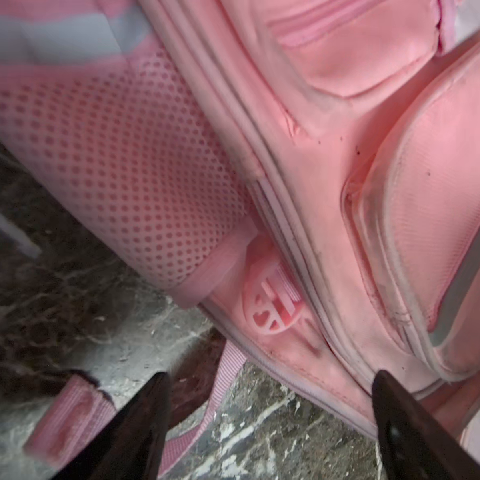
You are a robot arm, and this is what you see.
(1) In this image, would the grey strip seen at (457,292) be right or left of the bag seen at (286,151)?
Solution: Right.
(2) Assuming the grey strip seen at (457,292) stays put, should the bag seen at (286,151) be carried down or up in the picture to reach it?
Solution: Down.
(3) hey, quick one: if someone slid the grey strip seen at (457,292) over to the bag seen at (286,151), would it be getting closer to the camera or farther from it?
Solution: Closer.
